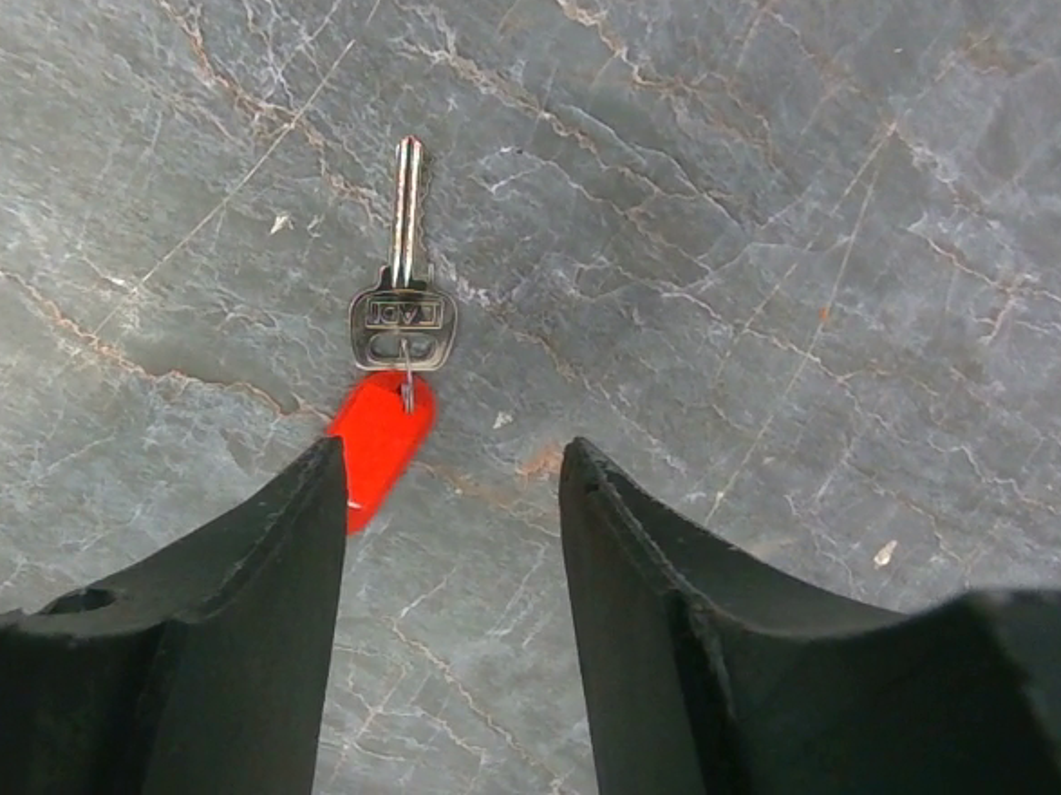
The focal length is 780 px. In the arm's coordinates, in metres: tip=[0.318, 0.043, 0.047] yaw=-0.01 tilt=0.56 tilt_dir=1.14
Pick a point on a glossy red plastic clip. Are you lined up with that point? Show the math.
Glossy red plastic clip: at (382, 432)
Where the gripper would land: (413, 375)
Offset right in the image ≈ -0.008 m
Offset up in the image ≈ -0.013 m
Image right, in the arm's axes = (cos(yaw), sin(yaw)) = (cos(-0.01), sin(-0.01)) = (1.000, -0.010)
Image up, in the arm's axes = (-sin(yaw), cos(yaw)) = (0.010, 1.000)
Move = offset right * image right + offset up * image up = -0.008 * (1.000, -0.010) + (-0.013) * (0.010, 1.000) = (-0.008, -0.013) m
New position = tip + move = (0.318, 0.043) + (-0.008, -0.013) = (0.310, 0.030) m
Distance to move = sqrt((-0.008)^2 + (-0.013)^2) = 0.015 m
Lined up (within 0.02 m)? 0.015 < 0.02, so yes
